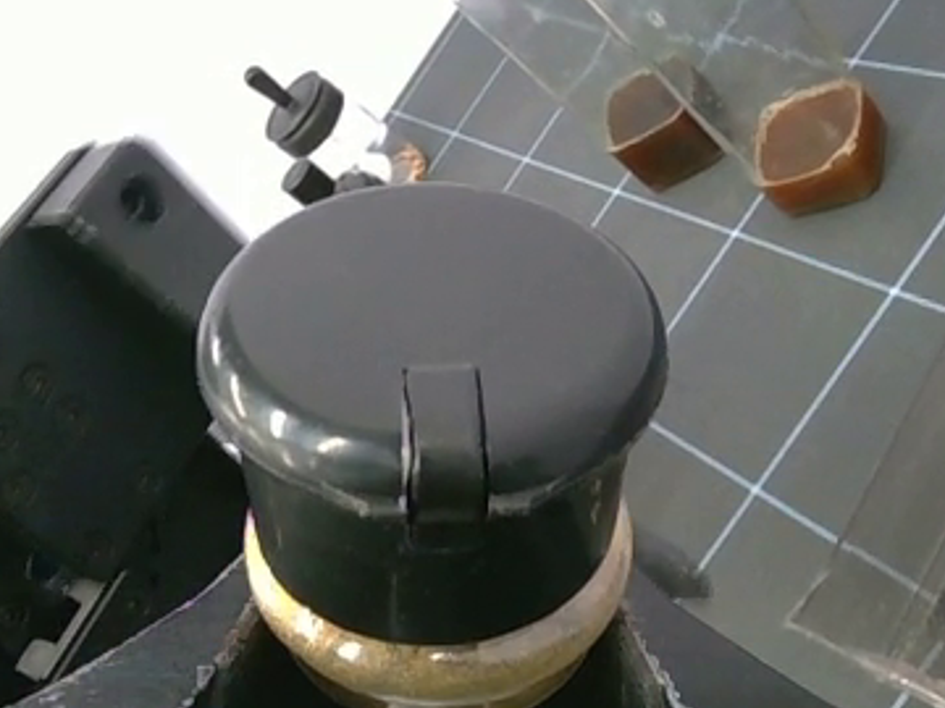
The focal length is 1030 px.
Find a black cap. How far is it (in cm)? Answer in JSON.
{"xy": [434, 360], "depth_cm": 8.5}
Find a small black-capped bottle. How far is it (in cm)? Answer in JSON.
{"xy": [439, 544], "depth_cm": 8.3}
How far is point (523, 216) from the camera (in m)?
0.099
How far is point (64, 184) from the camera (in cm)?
16.8
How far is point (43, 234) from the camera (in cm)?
16.3
